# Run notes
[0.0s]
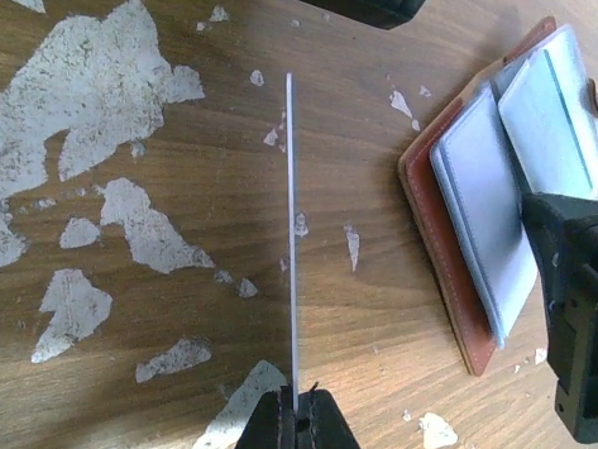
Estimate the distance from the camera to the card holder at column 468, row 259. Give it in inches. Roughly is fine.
Looking through the camera, the card holder at column 468, row 259 is about 8 in away.
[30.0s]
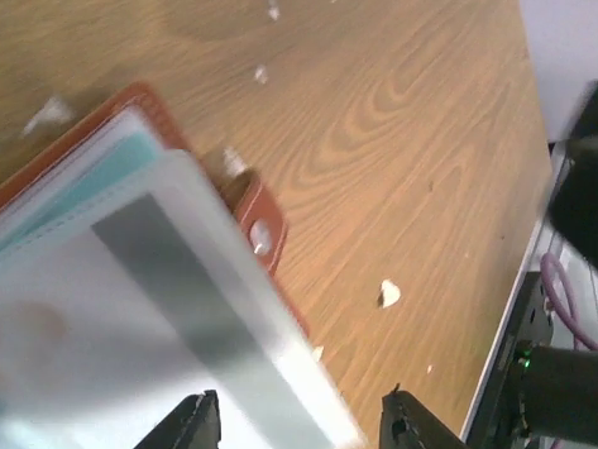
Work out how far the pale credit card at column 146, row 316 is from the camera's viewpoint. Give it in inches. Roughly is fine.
The depth at the pale credit card at column 146, row 316 is 4 in.
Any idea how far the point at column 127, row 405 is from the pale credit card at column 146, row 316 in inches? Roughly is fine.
The straight-line distance between the point at column 127, row 405 and the pale credit card at column 146, row 316 is 1 in.
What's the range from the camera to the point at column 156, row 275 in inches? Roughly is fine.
The depth of the point at column 156, row 275 is 4 in.
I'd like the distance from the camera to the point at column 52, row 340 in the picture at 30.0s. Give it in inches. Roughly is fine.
The point at column 52, row 340 in the picture at 30.0s sits 4 in from the camera.
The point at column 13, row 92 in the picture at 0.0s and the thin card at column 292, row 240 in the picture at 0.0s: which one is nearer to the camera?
Between the thin card at column 292, row 240 in the picture at 0.0s and the point at column 13, row 92 in the picture at 0.0s, the nearer to the camera turns out to be the point at column 13, row 92 in the picture at 0.0s.
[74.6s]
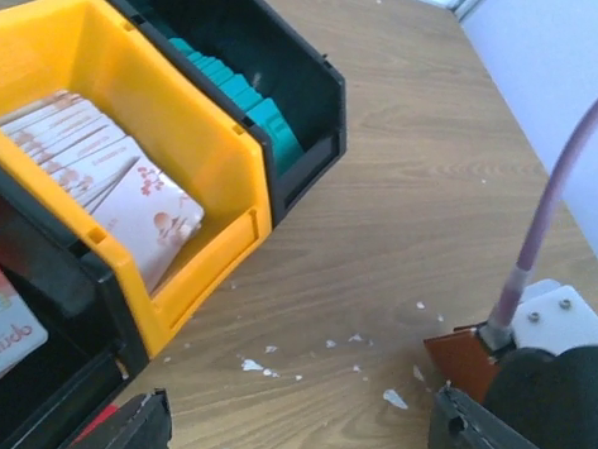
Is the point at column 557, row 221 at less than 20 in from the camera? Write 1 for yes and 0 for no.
0
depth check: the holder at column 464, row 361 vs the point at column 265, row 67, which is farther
Between the holder at column 464, row 361 and the point at column 265, row 67, the more distant from the lens is the point at column 265, row 67.
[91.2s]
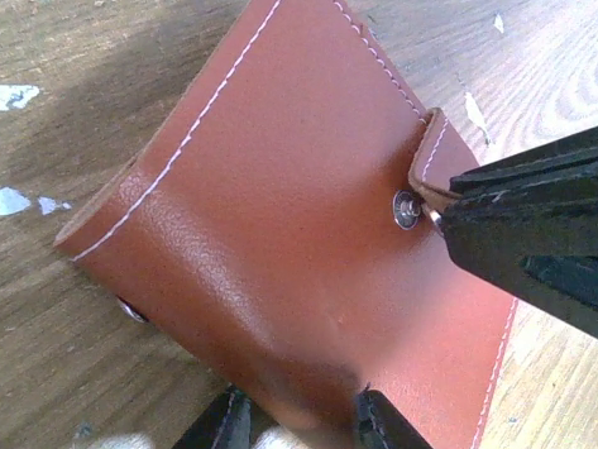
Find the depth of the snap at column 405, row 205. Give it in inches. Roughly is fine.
The snap at column 405, row 205 appears at a camera distance of 4 in.
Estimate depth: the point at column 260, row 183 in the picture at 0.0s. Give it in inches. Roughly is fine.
The camera sees the point at column 260, row 183 in the picture at 0.0s at a depth of 5 in.
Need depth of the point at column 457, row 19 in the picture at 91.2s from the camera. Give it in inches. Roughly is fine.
The distance between the lens and the point at column 457, row 19 in the picture at 91.2s is 6 in.
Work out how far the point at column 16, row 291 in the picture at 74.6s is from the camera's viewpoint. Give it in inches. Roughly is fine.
The point at column 16, row 291 in the picture at 74.6s is at a depth of 10 in.
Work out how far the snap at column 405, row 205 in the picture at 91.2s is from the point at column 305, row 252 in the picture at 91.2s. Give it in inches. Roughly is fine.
Measured point to point, the snap at column 405, row 205 in the picture at 91.2s and the point at column 305, row 252 in the picture at 91.2s are 1 in apart.
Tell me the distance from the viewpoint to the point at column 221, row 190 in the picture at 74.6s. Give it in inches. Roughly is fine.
The distance between the camera and the point at column 221, row 190 in the picture at 74.6s comes out to 13 in.
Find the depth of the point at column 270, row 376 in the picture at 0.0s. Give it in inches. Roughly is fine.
The point at column 270, row 376 in the picture at 0.0s sits 5 in from the camera.
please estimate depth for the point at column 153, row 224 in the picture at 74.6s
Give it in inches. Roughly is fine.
The distance between the camera and the point at column 153, row 224 in the picture at 74.6s comes out to 12 in.
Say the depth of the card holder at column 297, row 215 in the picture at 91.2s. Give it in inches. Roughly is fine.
The estimated depth of the card holder at column 297, row 215 in the picture at 91.2s from the camera is 3 in.
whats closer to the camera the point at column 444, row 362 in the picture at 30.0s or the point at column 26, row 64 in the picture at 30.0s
The point at column 444, row 362 in the picture at 30.0s and the point at column 26, row 64 in the picture at 30.0s differ in depth, and the closer of them is the point at column 26, row 64 in the picture at 30.0s.
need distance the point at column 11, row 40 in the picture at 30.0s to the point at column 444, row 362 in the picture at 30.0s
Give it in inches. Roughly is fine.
The point at column 444, row 362 in the picture at 30.0s lies at a distance from the point at column 11, row 40 in the picture at 30.0s of about 10 in.
